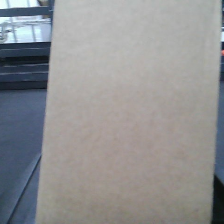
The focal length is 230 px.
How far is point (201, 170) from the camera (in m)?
0.076
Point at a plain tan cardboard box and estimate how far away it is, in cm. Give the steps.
Pixel: (133, 117)
Endpoints: (46, 107), (217, 117)
Size in the image = √((217 − 46)² + (117 − 107)²) = 171 px
Physical size ≈ 5.8 cm
Distance from the camera = focal length × physical size ÷ size in the image = 230 × 5.8 ÷ 171 = 7.8 cm
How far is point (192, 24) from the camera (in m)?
0.076
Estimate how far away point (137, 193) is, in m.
0.077
